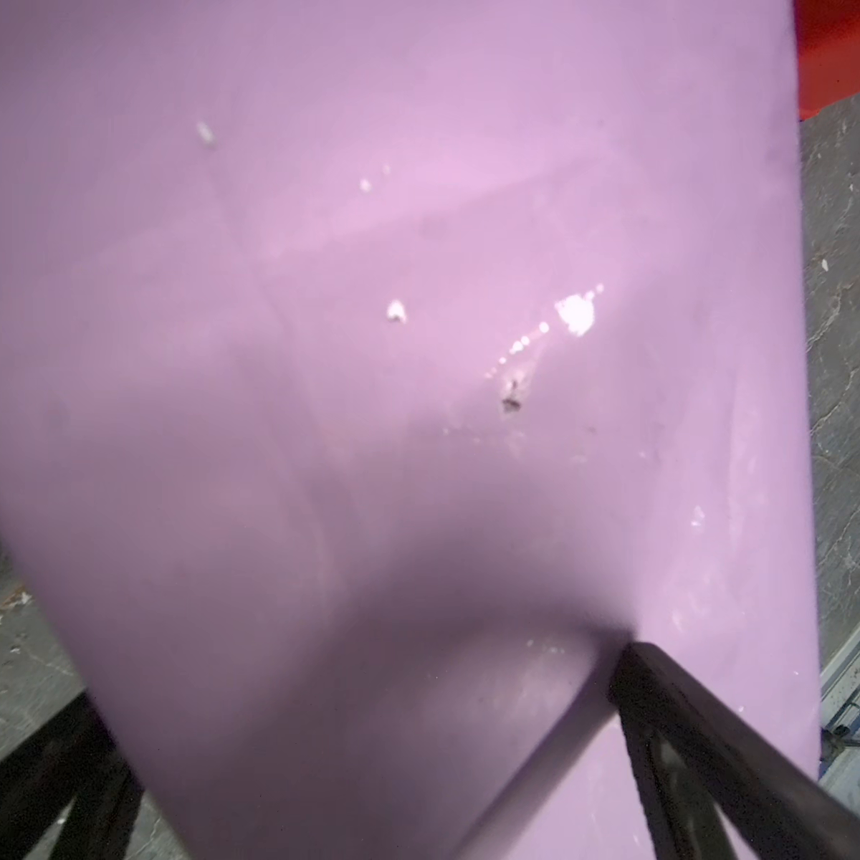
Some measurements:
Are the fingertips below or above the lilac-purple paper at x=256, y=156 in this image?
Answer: below
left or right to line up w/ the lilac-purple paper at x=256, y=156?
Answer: left
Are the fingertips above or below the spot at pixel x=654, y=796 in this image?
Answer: above
